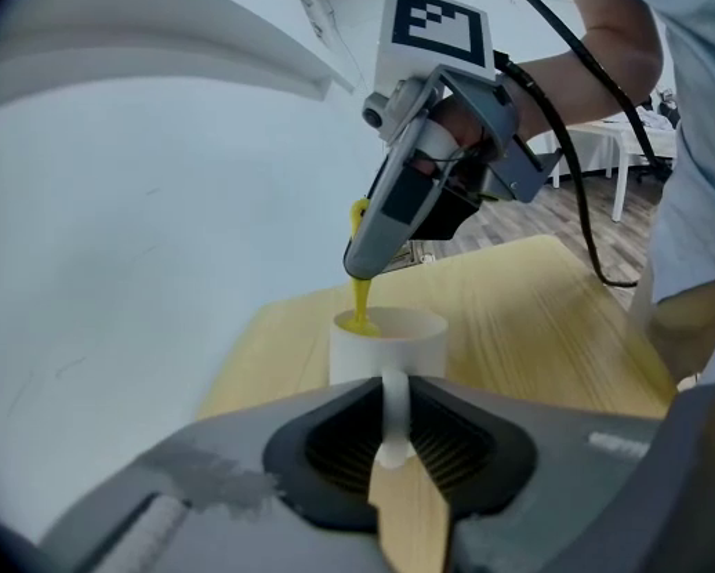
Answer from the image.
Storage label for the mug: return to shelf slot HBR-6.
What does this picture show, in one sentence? A gripper's jaws hold a white mug by its handle while a second hand-held gripper lowers a yellow utensil into it.
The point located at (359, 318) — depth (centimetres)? 15.1
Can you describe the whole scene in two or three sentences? Seen from a gripper's camera, a white mug is held by its handle above a light wooden table. A person operates another gripper, marked with a black-and-white square tag, that holds a yellow utensil in the mug. Behind them are a plain white wall, a wood-look floor and a white table.
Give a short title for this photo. Two grippers at work over a table
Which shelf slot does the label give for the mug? The label says the mug goes in shelf slot HBR-6.
